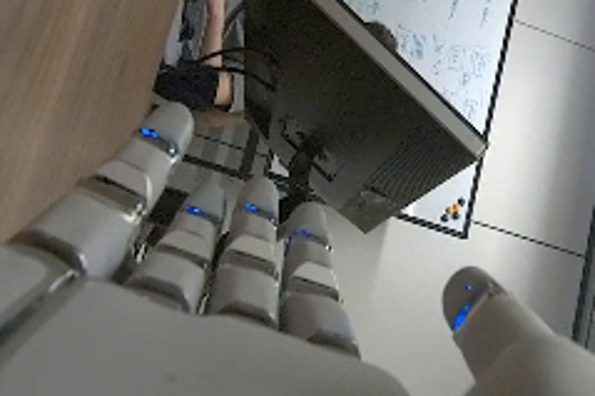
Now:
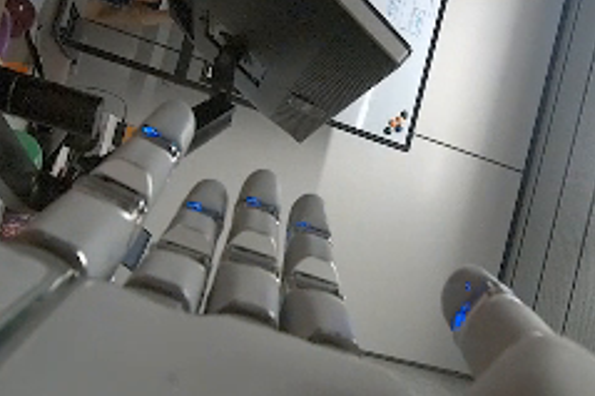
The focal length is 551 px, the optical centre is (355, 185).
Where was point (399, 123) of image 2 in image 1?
[456, 210]
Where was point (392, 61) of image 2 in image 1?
[465, 150]
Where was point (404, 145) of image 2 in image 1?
[462, 232]
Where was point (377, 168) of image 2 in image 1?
[435, 256]
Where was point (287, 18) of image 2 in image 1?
[364, 118]
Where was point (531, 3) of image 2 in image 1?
[581, 89]
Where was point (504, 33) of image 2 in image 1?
[555, 119]
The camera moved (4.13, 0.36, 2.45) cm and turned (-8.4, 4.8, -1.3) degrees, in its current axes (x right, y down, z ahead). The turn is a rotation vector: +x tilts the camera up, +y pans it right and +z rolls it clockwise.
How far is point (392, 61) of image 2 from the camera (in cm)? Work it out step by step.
Same point in image 1: (465, 150)
Lens distortion: small, but non-square pixels can throw off triangulation
Estimated depth ≈ 64.2 cm
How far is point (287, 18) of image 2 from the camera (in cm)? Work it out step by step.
Same point in image 1: (364, 118)
Lens distortion: small, but non-square pixels can throw off triangulation
Estimated depth ≈ 71.4 cm
